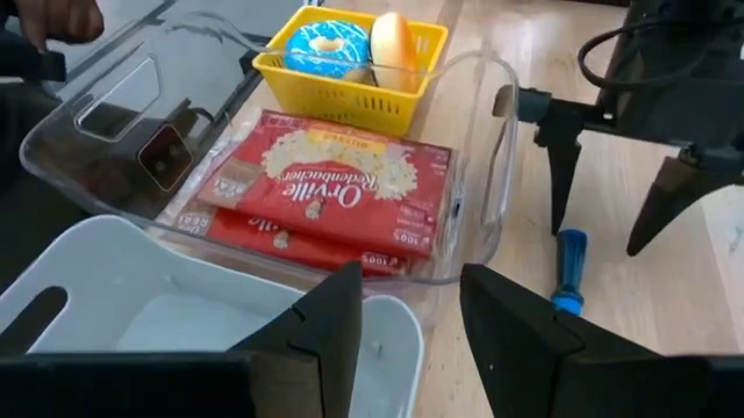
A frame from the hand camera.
(1) If a detector's box slid from the blue-iced donut @ (x=326, y=47) onto the tube @ (x=567, y=273) by mistake, did it slide right or left?
Solution: Right.
(2) When the blue-iced donut @ (x=326, y=47) is pulled away from the tube @ (x=567, y=273), which side of the blue-iced donut @ (x=326, y=47) goes first, right or left?
Solution: Left.
